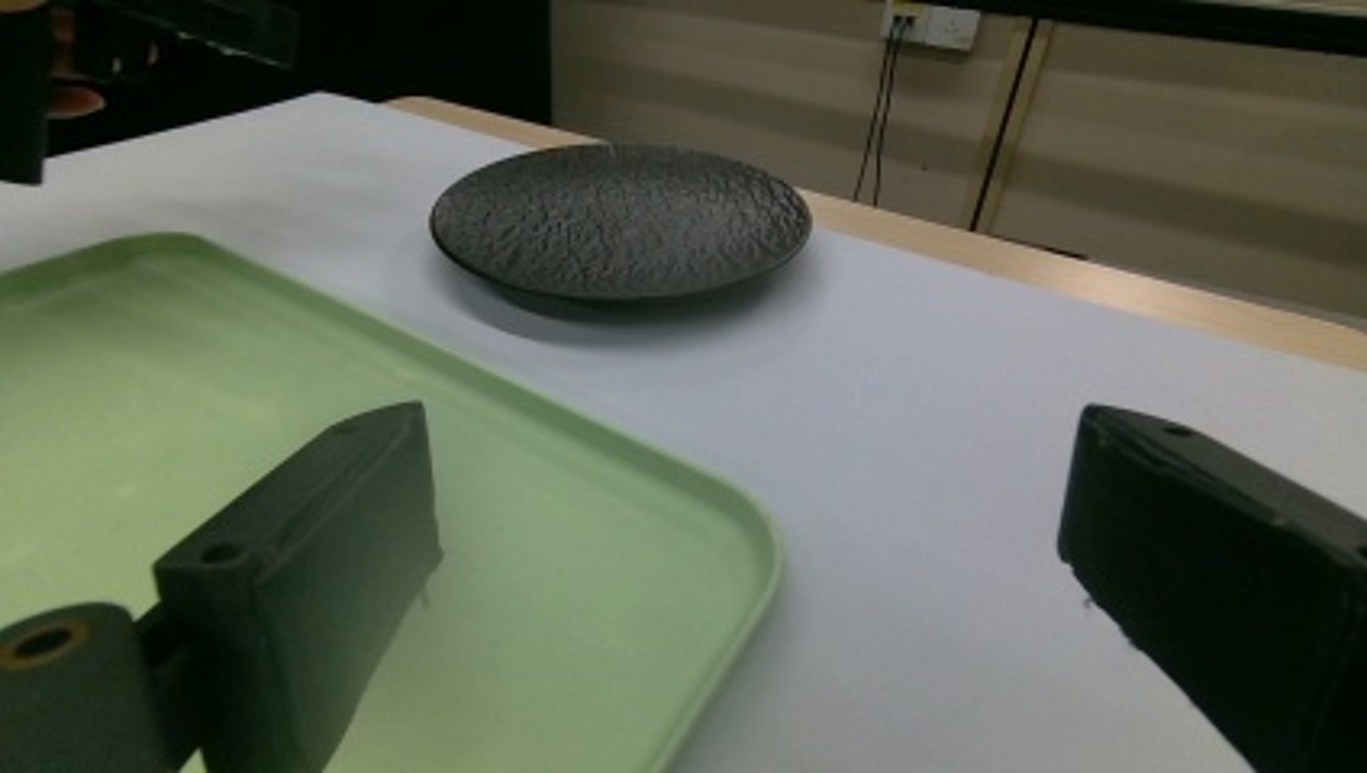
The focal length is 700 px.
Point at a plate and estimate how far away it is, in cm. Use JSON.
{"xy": [581, 220], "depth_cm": 41.2}
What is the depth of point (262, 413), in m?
0.27
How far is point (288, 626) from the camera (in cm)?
6.1
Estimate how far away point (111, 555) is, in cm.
21.2
